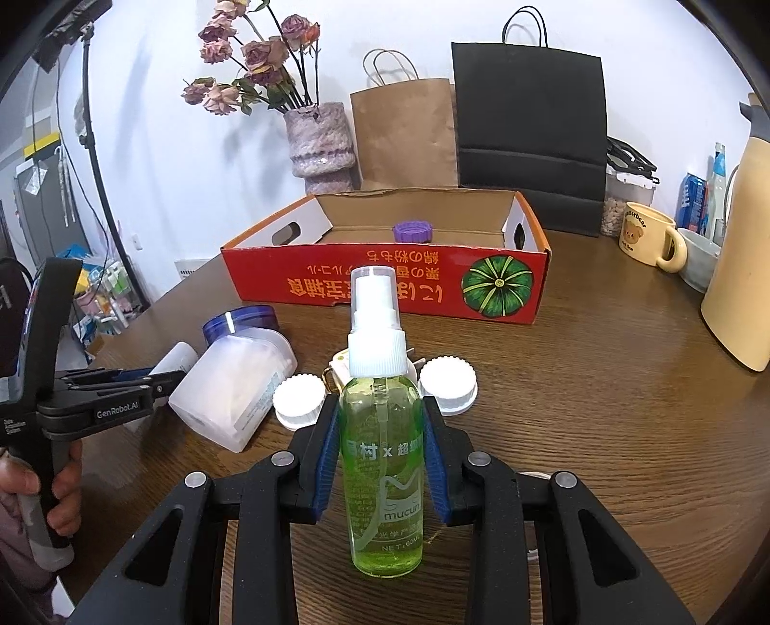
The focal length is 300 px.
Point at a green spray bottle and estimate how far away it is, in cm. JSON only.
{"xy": [380, 404], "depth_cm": 9.6}
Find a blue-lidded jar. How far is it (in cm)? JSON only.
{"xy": [244, 318], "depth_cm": 20.9}
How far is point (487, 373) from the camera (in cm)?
20.2
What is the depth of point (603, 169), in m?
0.323
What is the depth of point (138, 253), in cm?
114.0
